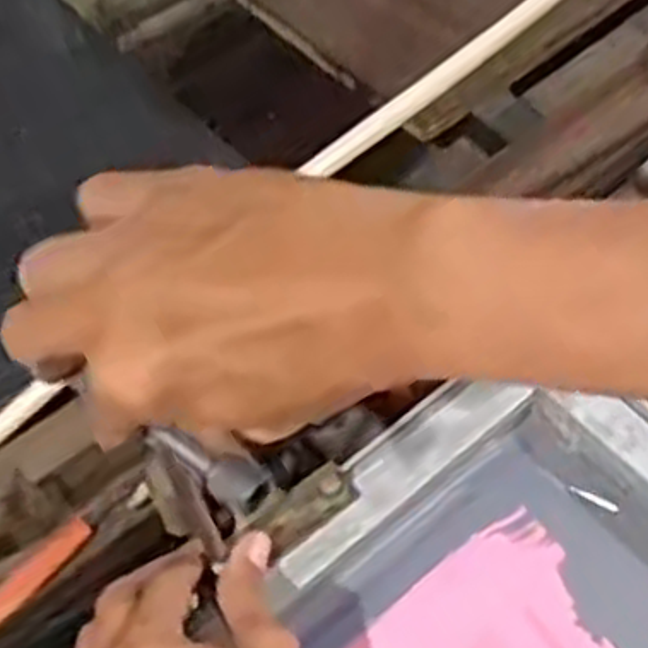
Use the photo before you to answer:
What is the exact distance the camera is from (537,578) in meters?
0.534

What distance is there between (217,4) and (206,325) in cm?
52.4

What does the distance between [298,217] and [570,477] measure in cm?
29.4

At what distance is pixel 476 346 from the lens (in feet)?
0.999

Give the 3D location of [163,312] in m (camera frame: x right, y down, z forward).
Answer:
(-0.045, -0.004, 0.320)

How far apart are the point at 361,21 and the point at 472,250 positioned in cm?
50.2

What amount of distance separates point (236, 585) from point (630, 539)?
7.78 inches

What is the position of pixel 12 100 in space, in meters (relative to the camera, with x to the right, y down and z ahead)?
(-0.209, -0.152, 0.769)

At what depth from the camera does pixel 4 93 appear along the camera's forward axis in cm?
77.1

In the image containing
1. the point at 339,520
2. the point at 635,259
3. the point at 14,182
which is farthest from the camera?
the point at 14,182

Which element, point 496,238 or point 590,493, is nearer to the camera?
point 496,238

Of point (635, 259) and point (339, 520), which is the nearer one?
point (635, 259)

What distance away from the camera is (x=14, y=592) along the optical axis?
21.58 inches

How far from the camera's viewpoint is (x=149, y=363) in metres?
0.318

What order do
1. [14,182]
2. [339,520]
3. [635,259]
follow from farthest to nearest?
[14,182] → [339,520] → [635,259]

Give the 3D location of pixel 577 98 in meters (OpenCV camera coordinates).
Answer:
(0.175, -0.156, 0.749)

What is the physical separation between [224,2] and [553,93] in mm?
240

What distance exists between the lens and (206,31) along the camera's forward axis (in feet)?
2.536

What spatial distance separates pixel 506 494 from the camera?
56.4cm

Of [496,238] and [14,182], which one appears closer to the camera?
[496,238]

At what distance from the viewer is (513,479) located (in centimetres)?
56.5

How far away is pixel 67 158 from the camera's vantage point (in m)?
0.745

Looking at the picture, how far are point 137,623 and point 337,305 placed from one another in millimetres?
211
